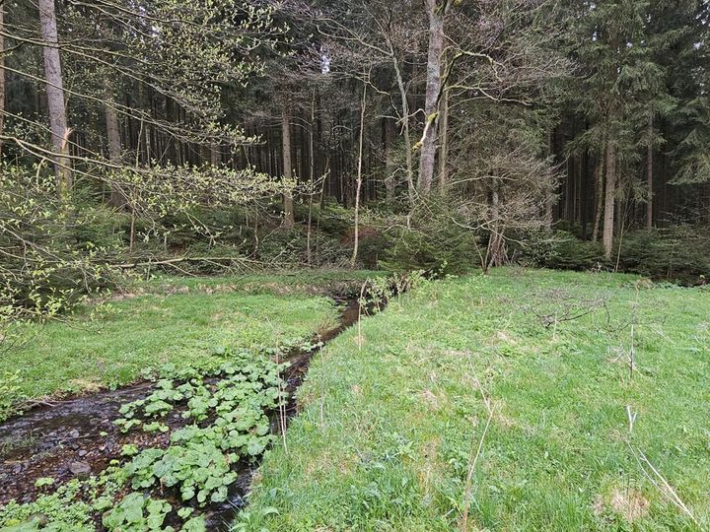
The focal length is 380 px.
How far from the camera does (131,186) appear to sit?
11.2ft

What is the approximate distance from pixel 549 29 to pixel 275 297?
13605 mm

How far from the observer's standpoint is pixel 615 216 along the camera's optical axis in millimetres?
23802

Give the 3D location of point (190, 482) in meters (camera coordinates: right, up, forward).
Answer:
(-1.40, -1.87, 3.42)

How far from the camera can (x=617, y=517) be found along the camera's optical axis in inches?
92.5

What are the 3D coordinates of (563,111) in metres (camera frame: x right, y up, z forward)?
(10.70, 7.88, 18.96)

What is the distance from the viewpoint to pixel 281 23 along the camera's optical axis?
15.0 metres

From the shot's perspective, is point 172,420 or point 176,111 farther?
point 176,111

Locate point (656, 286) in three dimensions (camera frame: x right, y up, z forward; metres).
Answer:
(10.41, -0.70, 12.58)

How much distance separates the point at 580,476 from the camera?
2.78 meters

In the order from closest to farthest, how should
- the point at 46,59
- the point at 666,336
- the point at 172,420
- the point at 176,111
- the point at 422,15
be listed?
the point at 172,420 < the point at 666,336 < the point at 46,59 < the point at 422,15 < the point at 176,111

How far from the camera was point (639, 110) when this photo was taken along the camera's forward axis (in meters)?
14.3

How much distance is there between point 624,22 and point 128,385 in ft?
61.3

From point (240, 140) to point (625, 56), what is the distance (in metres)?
16.2

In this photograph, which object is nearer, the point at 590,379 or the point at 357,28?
the point at 590,379

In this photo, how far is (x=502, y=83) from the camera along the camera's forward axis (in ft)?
40.4

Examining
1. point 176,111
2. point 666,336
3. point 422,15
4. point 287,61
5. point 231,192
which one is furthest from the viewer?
point 176,111

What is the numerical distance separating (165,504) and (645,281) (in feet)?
53.0

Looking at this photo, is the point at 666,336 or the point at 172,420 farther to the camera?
the point at 666,336

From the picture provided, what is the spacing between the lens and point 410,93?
1836cm

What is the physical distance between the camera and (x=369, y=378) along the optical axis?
5009mm

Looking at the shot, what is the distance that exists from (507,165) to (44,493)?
1384 cm

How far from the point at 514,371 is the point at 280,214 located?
16516 mm
